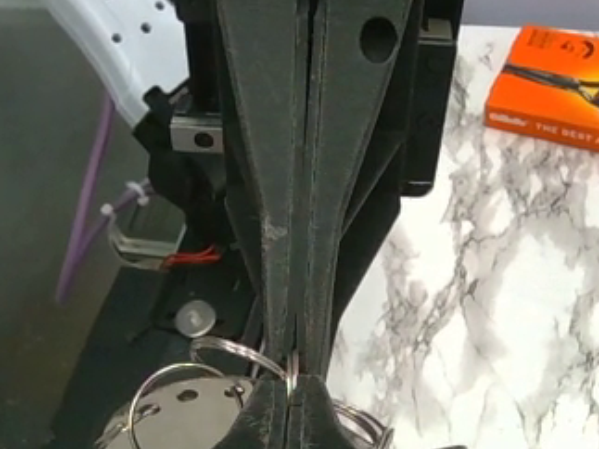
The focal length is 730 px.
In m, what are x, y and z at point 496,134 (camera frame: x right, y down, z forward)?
(0.158, -0.072, 0.590)

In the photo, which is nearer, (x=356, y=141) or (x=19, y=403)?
(x=356, y=141)

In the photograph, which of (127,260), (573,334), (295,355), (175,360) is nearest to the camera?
(295,355)

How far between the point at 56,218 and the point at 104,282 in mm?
88

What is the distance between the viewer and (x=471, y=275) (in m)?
0.511

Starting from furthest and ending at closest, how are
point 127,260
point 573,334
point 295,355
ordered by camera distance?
point 127,260, point 573,334, point 295,355

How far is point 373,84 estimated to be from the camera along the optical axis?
6.26 inches

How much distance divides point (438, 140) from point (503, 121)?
0.400m

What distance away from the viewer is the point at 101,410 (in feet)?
1.615

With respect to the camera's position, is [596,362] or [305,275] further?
[596,362]

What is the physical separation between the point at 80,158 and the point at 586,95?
42.4 centimetres

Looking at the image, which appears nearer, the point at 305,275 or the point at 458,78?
the point at 305,275

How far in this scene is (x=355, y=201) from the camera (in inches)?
6.76

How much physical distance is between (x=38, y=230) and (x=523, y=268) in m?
0.386

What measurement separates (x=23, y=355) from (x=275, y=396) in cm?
45.7

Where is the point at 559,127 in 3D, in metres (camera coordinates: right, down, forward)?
(0.199, -0.074, 0.561)

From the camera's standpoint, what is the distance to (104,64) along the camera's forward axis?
0.445m

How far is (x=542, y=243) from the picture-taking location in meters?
0.518

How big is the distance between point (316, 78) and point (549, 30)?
0.516 meters

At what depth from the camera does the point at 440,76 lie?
0.629 ft

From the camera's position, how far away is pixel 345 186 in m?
0.159

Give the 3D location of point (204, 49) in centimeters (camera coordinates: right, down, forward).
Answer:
(-2.5, -4.7, 20.4)

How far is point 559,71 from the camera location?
587mm
